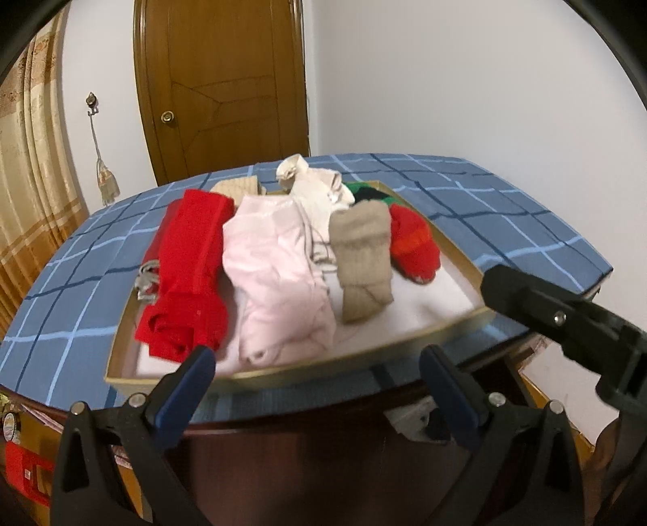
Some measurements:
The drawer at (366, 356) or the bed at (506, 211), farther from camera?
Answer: bed
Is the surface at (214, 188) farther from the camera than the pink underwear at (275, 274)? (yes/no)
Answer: Yes
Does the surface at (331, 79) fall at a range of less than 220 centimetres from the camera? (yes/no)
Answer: Yes
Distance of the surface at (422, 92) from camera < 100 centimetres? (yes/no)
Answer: Yes
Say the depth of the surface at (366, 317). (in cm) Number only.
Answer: 18.0
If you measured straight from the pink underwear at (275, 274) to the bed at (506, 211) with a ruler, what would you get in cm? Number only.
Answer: 40.5
